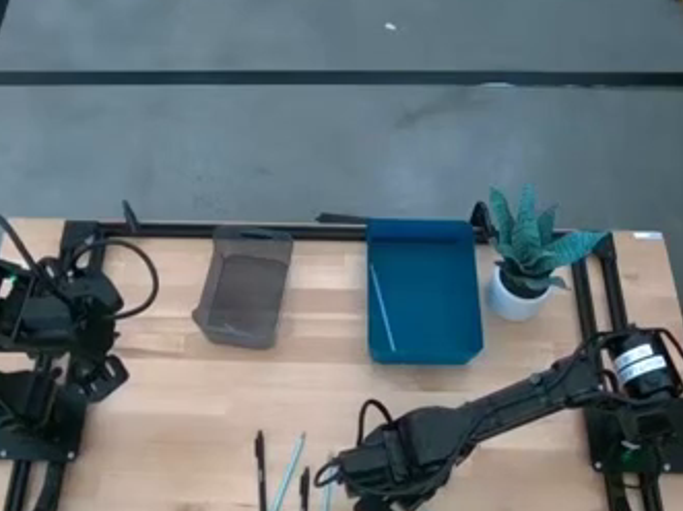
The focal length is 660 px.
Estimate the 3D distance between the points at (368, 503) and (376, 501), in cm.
1.2
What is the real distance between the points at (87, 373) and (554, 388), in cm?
51.5
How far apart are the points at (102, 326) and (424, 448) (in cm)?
37.8
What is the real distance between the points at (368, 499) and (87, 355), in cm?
41.9
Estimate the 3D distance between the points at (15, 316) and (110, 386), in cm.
14.7
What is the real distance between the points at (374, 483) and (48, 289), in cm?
45.8
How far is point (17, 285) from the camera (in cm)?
64.0
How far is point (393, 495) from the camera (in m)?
0.916
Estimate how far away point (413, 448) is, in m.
0.764
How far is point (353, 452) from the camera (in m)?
0.831
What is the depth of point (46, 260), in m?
0.773
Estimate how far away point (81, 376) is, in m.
0.753
